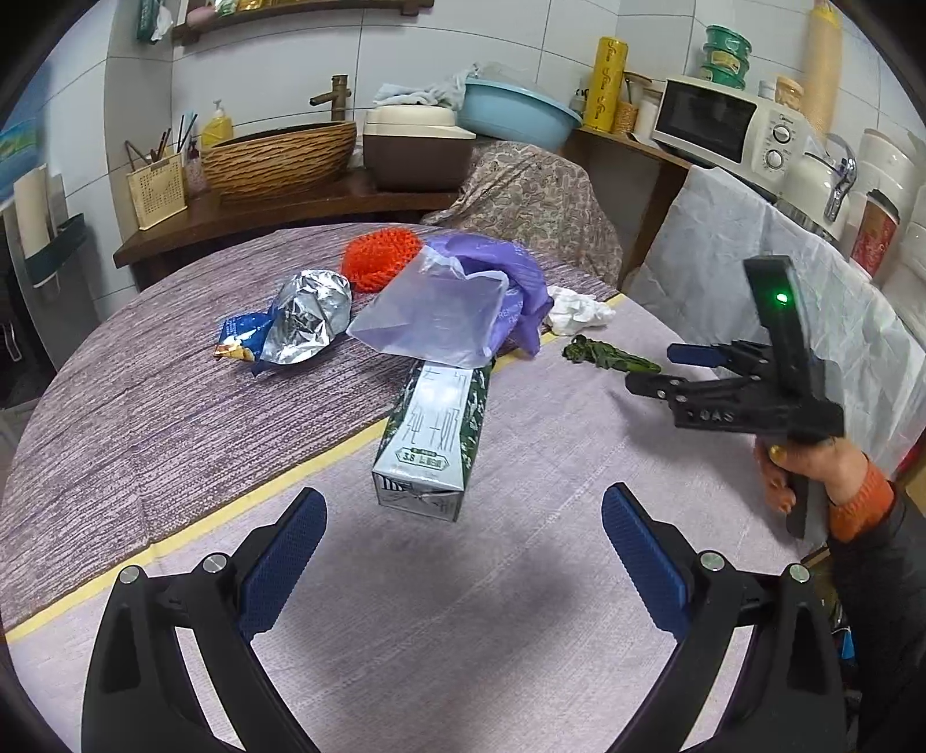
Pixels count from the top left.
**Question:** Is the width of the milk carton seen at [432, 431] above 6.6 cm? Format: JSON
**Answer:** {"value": false}

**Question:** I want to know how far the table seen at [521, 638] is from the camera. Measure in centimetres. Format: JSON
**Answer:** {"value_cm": 14.7}

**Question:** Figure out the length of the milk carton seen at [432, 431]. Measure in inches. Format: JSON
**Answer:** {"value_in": 3.3}

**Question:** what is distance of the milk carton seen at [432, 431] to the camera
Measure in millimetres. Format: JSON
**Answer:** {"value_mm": 174}

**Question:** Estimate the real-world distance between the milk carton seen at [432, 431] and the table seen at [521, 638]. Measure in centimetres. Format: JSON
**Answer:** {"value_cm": 11.9}

